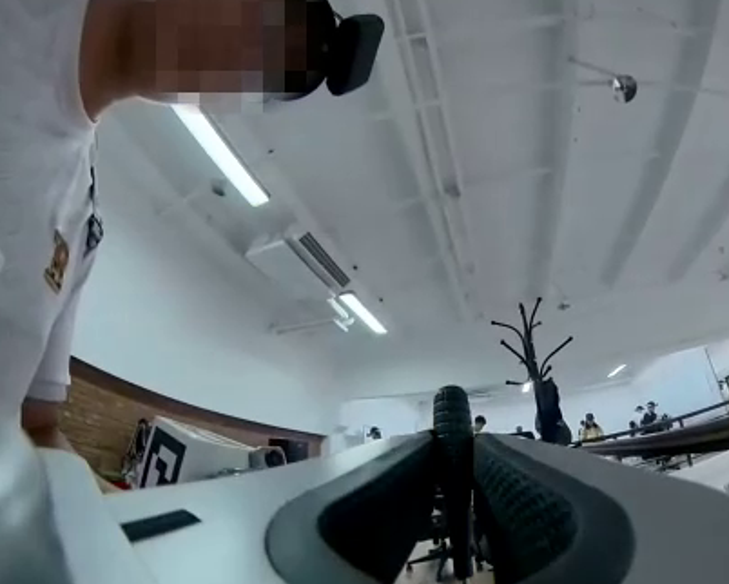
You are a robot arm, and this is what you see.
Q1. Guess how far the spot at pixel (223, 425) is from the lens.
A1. Roughly 3.432 m from the viewpoint.

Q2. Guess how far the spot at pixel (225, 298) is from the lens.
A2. Roughly 4.032 m from the viewpoint.

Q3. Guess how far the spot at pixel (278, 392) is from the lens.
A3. Roughly 4.436 m from the viewpoint.

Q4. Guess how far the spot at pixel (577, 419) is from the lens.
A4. Roughly 4.009 m from the viewpoint.

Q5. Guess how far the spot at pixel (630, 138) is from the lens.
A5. Roughly 1.970 m from the viewpoint.

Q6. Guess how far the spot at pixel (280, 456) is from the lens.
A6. Roughly 0.217 m from the viewpoint.

